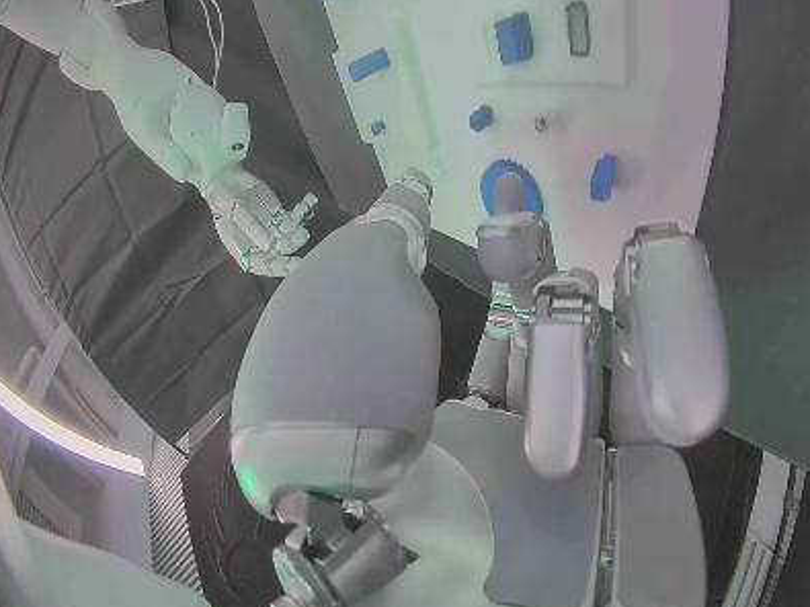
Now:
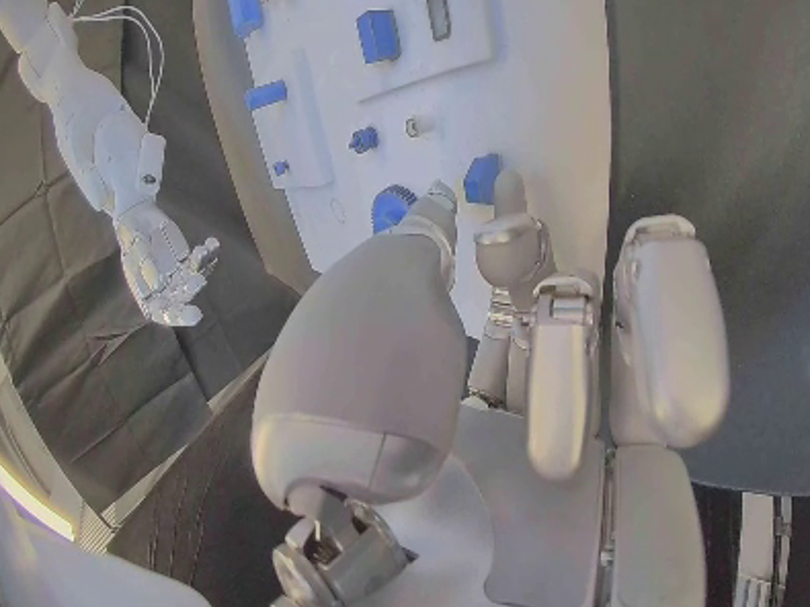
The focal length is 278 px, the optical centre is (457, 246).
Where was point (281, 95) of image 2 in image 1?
[383, 64]
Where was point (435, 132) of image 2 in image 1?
[559, 127]
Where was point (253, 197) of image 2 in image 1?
[328, 145]
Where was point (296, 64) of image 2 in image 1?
[399, 36]
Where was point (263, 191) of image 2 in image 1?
[345, 143]
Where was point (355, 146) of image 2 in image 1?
[476, 127]
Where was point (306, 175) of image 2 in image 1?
[404, 136]
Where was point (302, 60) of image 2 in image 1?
[407, 32]
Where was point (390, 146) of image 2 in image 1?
[506, 128]
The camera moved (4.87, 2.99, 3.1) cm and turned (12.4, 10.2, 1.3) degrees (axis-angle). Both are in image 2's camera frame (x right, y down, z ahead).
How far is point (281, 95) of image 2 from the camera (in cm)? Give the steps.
Match in image 1: (383, 64)
Lens distortion: too large to triangulate
Depth ≈ 21.7 cm
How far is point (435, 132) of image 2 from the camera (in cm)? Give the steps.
Match in image 1: (559, 127)
Lens distortion: too large to triangulate
Depth ≈ 16.4 cm
